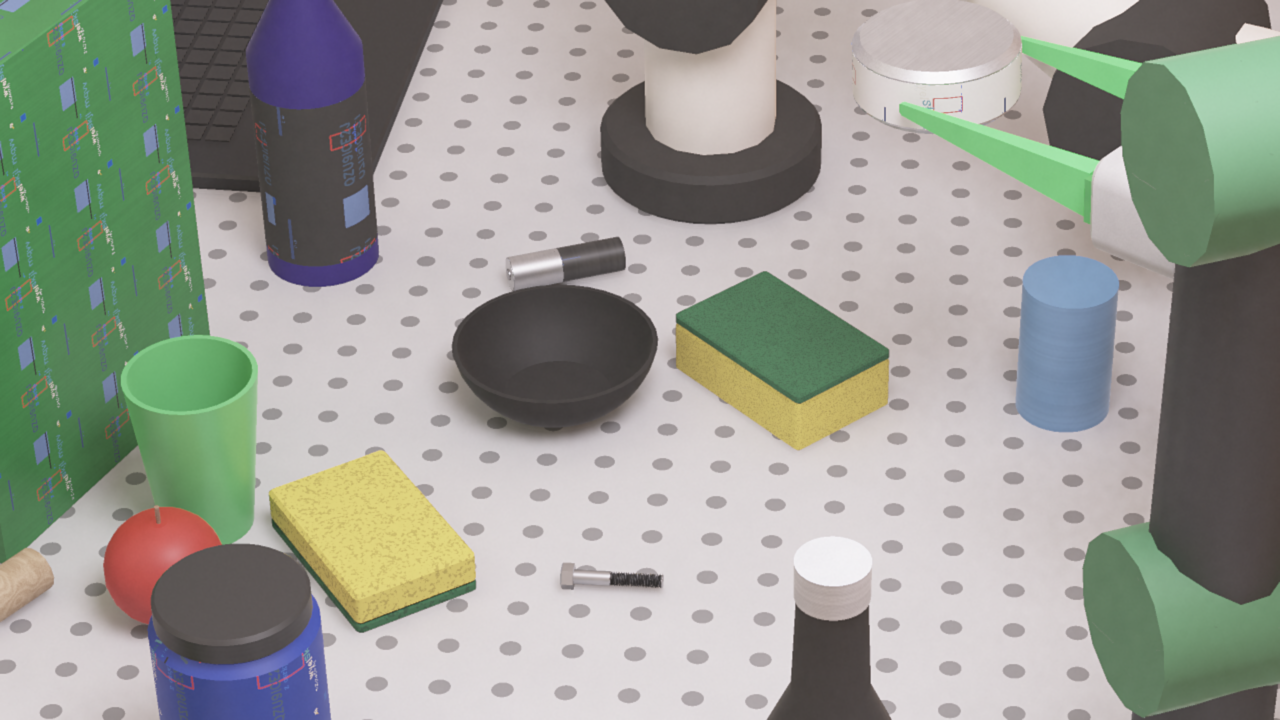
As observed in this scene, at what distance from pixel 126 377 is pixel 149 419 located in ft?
0.107

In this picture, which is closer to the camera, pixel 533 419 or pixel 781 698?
pixel 781 698

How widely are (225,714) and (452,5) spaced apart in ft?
2.729

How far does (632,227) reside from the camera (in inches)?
77.55

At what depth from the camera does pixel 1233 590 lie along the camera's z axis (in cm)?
138.4

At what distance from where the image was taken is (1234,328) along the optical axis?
1304 mm

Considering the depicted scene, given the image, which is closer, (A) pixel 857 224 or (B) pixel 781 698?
(B) pixel 781 698

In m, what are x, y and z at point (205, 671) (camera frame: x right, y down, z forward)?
(-0.200, 0.143, 1.472)

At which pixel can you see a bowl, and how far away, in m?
[555, 353], 1.850 m

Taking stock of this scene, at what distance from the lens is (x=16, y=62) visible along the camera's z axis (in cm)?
160.0

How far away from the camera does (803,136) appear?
6.516 ft

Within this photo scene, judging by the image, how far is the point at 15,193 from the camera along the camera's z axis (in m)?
1.628

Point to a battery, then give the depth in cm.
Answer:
(565,263), 190.9 cm

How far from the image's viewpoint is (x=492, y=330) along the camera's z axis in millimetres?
1839

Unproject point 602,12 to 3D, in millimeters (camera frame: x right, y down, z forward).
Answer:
(-26, -238, 2191)

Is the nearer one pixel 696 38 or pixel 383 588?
pixel 383 588

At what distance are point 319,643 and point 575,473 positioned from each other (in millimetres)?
298

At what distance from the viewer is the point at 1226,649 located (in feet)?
4.560

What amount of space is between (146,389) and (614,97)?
49.9 cm
